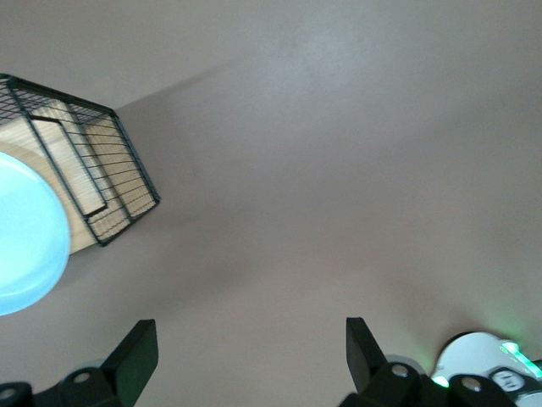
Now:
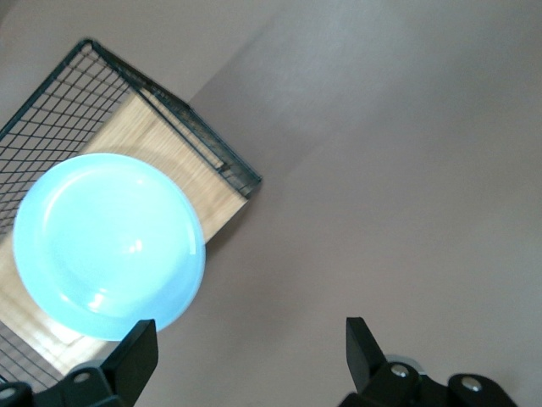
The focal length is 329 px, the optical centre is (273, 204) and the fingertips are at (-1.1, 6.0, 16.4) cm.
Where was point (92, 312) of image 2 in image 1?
out of view
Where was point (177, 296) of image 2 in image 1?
[24, 292]
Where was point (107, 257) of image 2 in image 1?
out of view
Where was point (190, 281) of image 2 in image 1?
[47, 280]
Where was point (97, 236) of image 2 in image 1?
out of view
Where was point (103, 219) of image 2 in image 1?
out of view
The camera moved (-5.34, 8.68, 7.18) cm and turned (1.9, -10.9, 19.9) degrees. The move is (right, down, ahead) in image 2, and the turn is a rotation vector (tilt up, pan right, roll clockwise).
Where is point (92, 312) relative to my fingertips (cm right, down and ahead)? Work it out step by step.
Same point in image 1: out of view, so can't triangulate
Estimated depth ≈ 33.4 cm
Right of the camera = (x − centre x) × depth / focal length = (92 − 273) × 33.4 / 329 = -18.4 cm
Down from the camera = (y − centre y) × depth / focal length = (312 − 204) × 33.4 / 329 = 11.0 cm
From the fingertips = (right, down, depth) − fingertips = (-18.4, 11.0, 33.4) − (-1.1, 6.0, 16.4) = (-17.3, 5.0, 17.0) cm
Would the fingertips close on that exact spot? no
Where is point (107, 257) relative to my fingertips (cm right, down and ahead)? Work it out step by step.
Same point in image 1: out of view, so can't triangulate
Estimated depth ≈ 32.9 cm
Right of the camera = (x − centre x) × depth / focal length = (107 − 273) × 32.9 / 329 = -16.6 cm
Down from the camera = (y − centre y) × depth / focal length = (257 − 204) × 32.9 / 329 = 5.3 cm
From the fingertips = (right, down, depth) − fingertips = (-16.6, 5.3, 32.9) − (-1.1, 6.0, 16.4) = (-15.5, -0.7, 16.5) cm
Would the fingertips close on that exact spot? no
